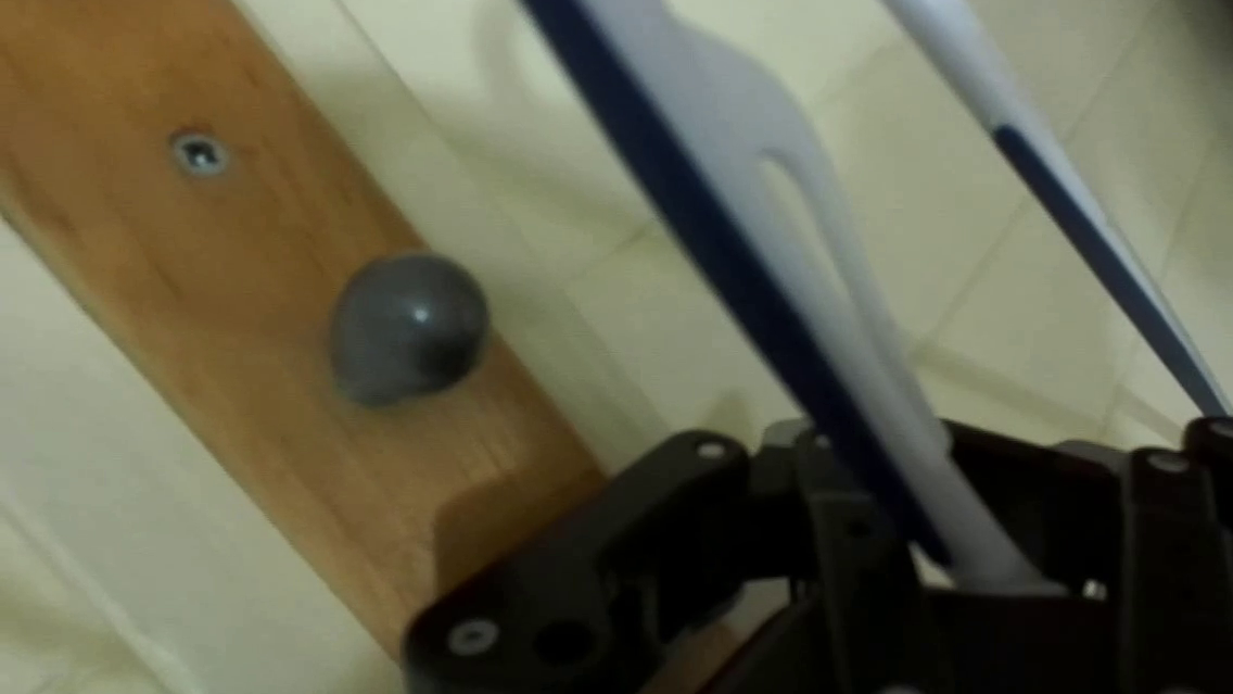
The true width of the round grey knob at (412, 303) is 2.1 cm.
The depth of the round grey knob at (412, 303) is 10.2 cm.
A string stretched from the wooden strip at (204, 263) to the round grey knob at (412, 303) would measure 4.0 cm.
